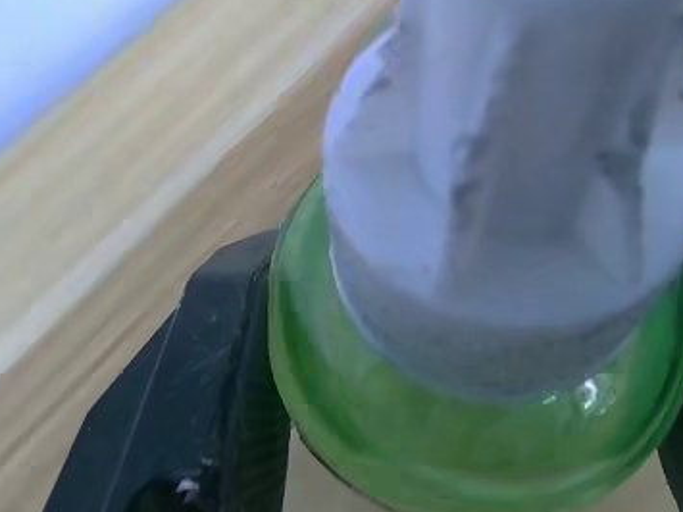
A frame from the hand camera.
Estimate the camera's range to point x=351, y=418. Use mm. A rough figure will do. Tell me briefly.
68 mm or so.

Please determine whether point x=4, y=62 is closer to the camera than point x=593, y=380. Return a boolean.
false

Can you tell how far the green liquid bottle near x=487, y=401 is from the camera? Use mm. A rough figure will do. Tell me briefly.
That's 64 mm.

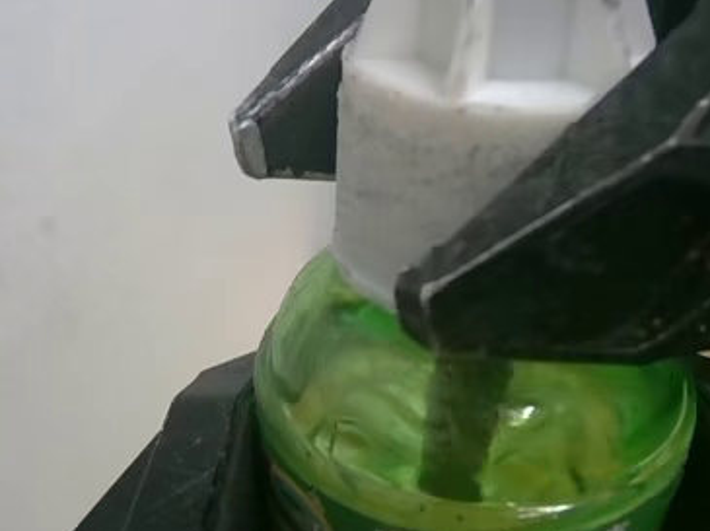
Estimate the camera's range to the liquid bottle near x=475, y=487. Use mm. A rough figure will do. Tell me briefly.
61 mm or so.

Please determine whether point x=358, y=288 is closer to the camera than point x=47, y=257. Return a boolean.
true

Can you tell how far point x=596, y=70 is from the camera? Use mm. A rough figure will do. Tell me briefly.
That's 58 mm.

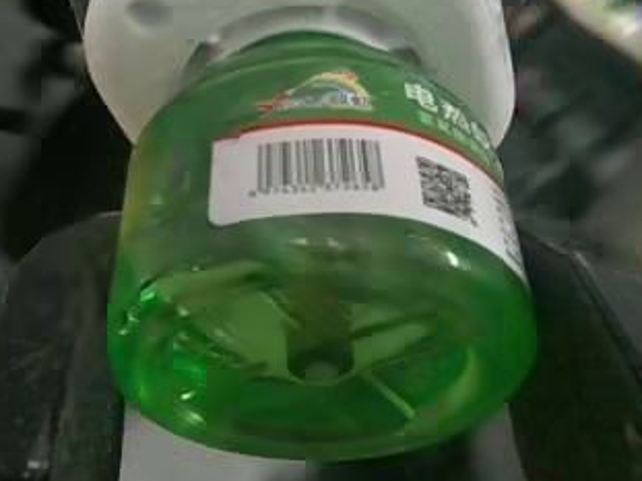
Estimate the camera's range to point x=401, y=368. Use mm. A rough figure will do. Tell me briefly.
80 mm or so.

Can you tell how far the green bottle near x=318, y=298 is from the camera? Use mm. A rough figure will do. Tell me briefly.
That's 70 mm.

